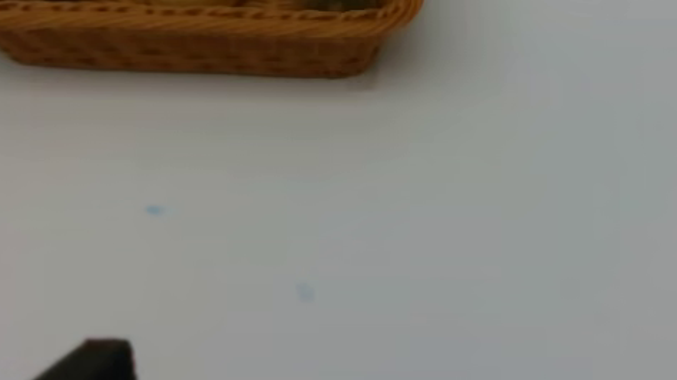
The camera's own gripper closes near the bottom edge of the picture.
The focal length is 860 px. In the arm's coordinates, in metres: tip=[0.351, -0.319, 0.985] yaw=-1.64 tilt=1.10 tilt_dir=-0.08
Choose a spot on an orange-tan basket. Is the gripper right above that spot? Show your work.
Orange-tan basket: pixel (180, 37)
Where the gripper would land: below the image
Gap right in the image ≈ -0.120 m
Gap up in the image ≈ 0.295 m
Image right, in the arm's axes = (cos(yaw), sin(yaw)) = (cos(-1.64), sin(-1.64)) = (-0.069, -0.998)
Image up, in the arm's axes = (-sin(yaw), cos(yaw)) = (0.998, -0.069)
Move = gap right × image right + gap up × image up = -0.120 × (-0.069, -0.998) + 0.295 × (0.998, -0.069) = (0.303, 0.099) m
New position = tip + move = (0.351, -0.319) + (0.303, 0.099) = (0.654, -0.220) m
Distance to move = √(0.303² + 0.099²) = 0.319 m
Lined up (within 0.02 m)? 0.319 ≥ 0.02, so no
